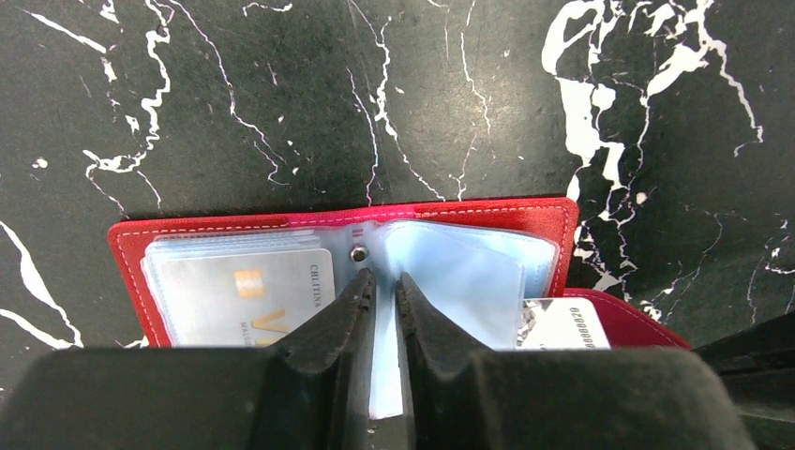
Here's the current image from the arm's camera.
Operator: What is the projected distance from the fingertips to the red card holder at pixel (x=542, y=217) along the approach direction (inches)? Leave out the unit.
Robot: 0.5
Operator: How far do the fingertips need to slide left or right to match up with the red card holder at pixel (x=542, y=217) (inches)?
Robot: 2.2 right
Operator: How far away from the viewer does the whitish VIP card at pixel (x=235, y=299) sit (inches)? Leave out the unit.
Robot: 5.6
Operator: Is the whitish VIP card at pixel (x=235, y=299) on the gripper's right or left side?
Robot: left
